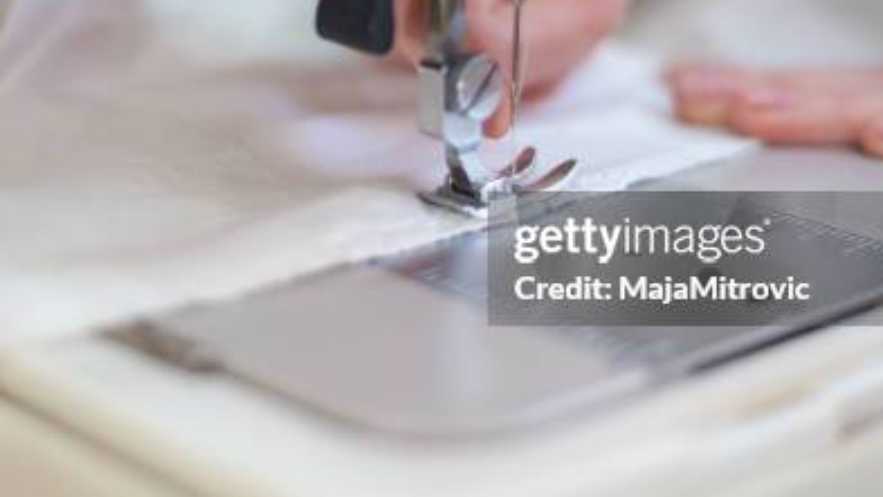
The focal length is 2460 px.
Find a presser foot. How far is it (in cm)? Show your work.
Position in the image: (497, 185)
Edges: (421, 199), (576, 167)
Apparent size = √((576 - 421)² + (199 - 167)²) = 158 px
Physical size ≈ 2.9 cm
Distance = focal length × physical size / apparent size = 2460 × 2.9 / 158 = 45.2 cm
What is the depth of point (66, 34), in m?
0.55
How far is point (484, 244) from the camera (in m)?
0.45
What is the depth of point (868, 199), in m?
0.47
